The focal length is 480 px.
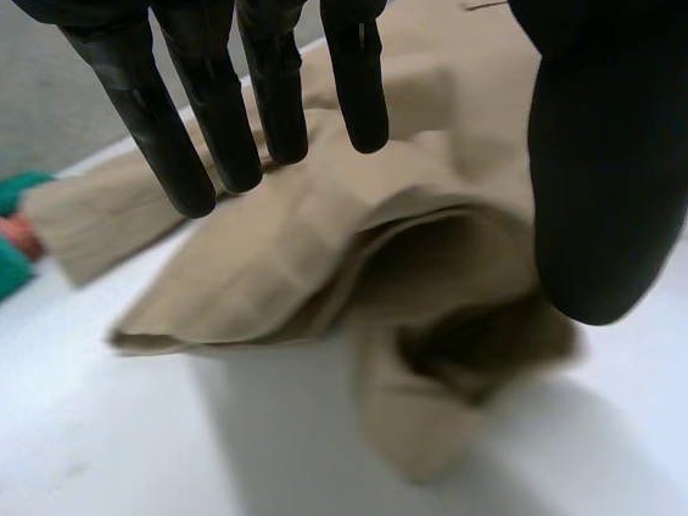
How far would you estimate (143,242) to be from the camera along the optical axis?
310 mm

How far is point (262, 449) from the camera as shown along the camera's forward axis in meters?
0.163

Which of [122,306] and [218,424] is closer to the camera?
[218,424]

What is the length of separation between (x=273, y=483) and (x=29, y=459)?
10.7cm

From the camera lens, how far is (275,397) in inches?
7.03

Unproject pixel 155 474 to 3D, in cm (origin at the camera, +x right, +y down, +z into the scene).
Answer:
(-6.6, 7.6, 16.6)

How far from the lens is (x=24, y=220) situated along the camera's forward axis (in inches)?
14.19

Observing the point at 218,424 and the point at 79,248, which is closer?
the point at 218,424

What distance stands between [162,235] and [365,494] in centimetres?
23.0

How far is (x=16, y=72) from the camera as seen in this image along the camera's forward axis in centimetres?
60.1

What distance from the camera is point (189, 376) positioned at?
0.647 feet

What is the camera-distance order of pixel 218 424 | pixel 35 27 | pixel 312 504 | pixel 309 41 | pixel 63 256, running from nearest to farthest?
pixel 312 504
pixel 218 424
pixel 63 256
pixel 35 27
pixel 309 41

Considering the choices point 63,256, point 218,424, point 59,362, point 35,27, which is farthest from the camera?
point 35,27

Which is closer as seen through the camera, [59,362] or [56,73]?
[59,362]

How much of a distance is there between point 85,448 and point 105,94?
59.7 cm

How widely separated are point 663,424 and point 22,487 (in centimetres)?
22.5

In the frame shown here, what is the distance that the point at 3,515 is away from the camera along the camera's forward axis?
17.0 centimetres

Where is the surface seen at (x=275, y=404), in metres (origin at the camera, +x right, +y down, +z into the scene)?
(-0.025, 0.054, 0.176)

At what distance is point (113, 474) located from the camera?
0.170 metres

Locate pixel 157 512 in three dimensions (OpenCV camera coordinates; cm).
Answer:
(-6.1, 8.3, 15.4)

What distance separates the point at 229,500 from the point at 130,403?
0.069m

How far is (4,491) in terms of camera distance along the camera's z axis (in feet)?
0.587

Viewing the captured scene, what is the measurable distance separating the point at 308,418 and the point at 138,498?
6.3 cm
